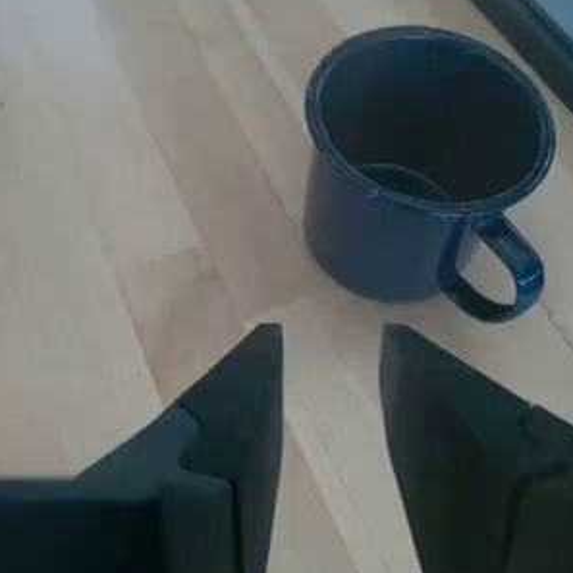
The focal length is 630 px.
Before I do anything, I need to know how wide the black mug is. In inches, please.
Roughly 4 inches.
